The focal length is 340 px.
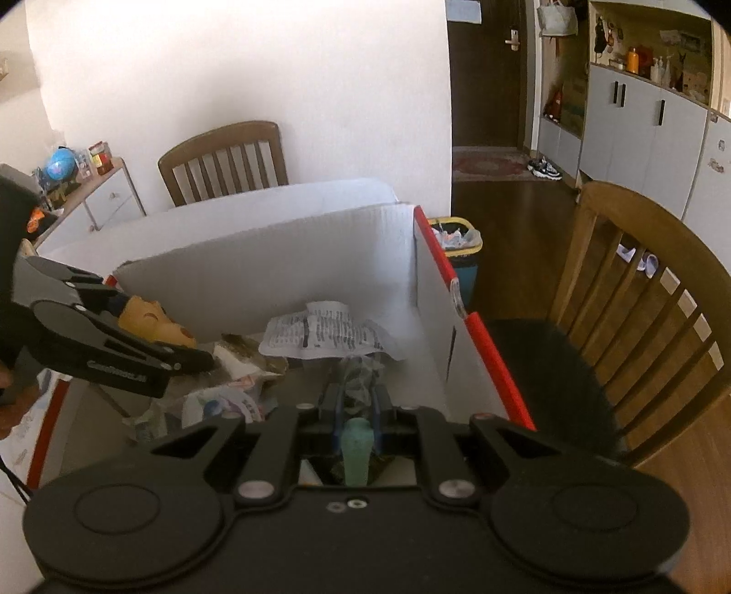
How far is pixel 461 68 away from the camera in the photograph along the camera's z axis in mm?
2049

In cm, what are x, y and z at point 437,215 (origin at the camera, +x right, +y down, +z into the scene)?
(33.2, -40.0, 134.4)

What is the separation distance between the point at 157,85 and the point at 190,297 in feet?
3.75

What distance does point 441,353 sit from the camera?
24.9 centimetres

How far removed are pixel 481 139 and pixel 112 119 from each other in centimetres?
263.9

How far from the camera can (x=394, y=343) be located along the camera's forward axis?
290mm

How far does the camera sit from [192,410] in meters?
0.18

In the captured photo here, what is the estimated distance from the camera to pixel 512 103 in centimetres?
223.3

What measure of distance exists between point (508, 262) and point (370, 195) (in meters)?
1.25

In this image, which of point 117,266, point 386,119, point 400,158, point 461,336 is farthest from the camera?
point 400,158

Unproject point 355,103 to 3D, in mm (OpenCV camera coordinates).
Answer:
(-6, -713, 1010)

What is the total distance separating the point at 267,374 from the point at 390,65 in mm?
1115

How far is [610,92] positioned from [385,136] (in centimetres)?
154.9

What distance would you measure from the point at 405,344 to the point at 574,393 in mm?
476

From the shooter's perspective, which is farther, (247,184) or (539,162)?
(539,162)

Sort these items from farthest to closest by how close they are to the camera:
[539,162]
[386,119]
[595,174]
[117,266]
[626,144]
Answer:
[539,162] → [595,174] → [626,144] → [386,119] → [117,266]

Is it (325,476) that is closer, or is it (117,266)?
(325,476)

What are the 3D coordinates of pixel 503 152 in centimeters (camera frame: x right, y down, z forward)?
(123.4, -134.5, 246.4)

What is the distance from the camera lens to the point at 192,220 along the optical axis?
53.4cm

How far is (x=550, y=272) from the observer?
1.46 meters

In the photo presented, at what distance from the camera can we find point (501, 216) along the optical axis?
1824 mm

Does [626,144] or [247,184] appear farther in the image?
[626,144]

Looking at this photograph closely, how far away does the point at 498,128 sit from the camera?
2407mm
